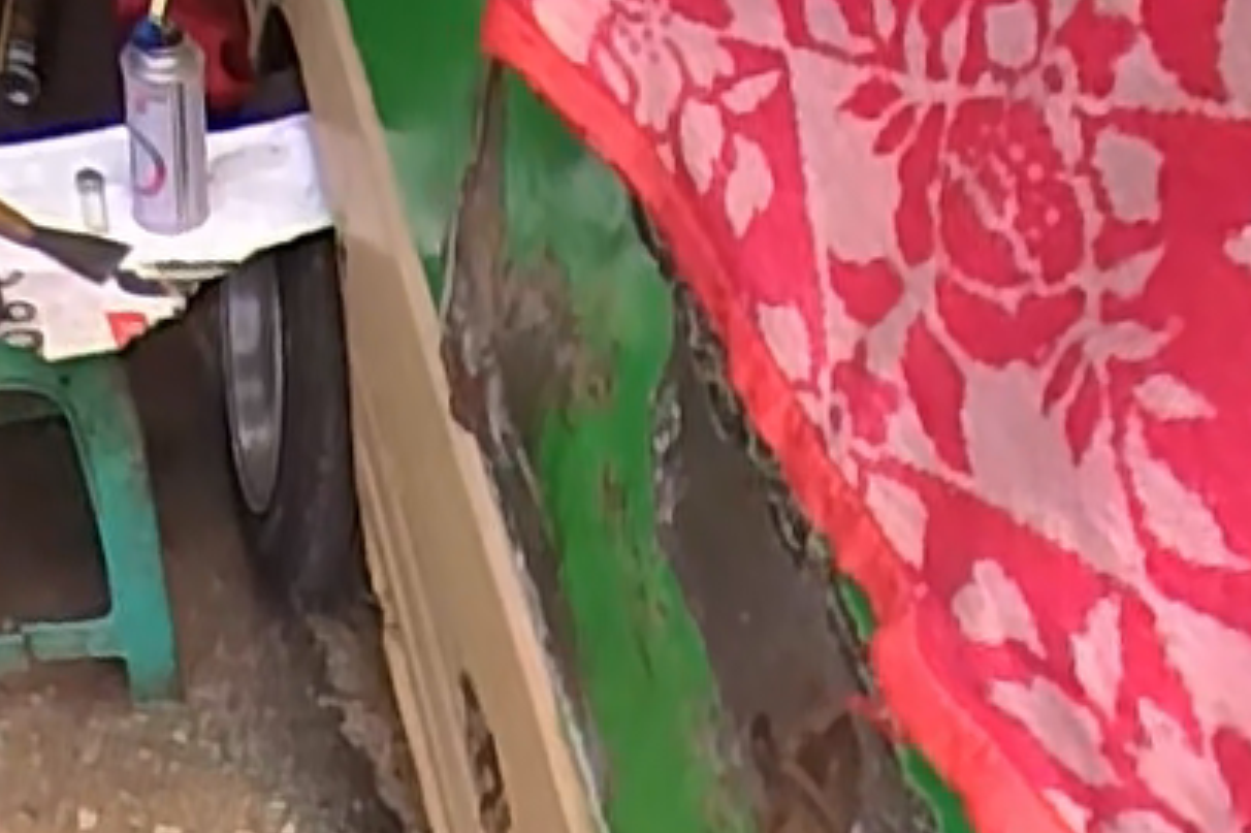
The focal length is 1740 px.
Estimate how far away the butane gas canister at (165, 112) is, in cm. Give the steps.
Edge pixels: (148, 16), (161, 235)
Physical size ~ 17.4 cm
Apparent size = sqrt((161 - 148)**2 + (235 - 16)**2) = 219 px
Distance = focal length * physical size / apparent size = 1740 * 17.4 / 219 = 138.2 cm
